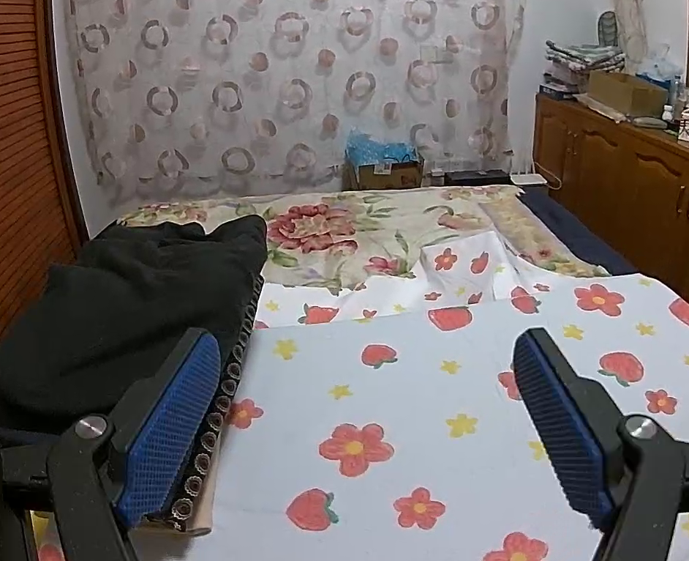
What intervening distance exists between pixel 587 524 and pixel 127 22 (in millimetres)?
2241

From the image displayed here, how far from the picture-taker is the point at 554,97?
1922 mm

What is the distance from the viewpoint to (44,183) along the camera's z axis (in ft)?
3.228

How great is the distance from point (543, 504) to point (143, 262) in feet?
1.227

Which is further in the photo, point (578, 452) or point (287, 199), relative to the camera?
point (287, 199)

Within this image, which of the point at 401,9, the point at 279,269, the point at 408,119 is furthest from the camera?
the point at 408,119

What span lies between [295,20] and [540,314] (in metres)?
1.809

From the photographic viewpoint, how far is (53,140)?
1.013 m

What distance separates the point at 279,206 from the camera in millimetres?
1444

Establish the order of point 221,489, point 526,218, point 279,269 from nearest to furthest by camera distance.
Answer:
point 221,489, point 279,269, point 526,218

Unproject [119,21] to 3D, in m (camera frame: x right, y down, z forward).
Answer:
(-1.054, -1.135, 1.627)

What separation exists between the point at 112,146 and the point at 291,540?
2.166 meters

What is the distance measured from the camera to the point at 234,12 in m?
1.703

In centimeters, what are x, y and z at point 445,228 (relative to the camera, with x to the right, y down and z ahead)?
(29.0, -14.7, 127.0)

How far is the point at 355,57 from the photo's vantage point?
1876 mm

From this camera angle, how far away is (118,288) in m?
0.333

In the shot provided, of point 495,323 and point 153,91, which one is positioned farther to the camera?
point 153,91

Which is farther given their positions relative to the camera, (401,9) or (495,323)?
(401,9)

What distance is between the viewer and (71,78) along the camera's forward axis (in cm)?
172.2

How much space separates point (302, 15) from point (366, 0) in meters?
0.297

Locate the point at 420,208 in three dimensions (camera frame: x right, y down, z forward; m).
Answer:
(0.240, -0.224, 1.393)

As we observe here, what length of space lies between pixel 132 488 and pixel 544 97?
238.2 cm

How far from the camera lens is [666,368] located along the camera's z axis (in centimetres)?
36.1
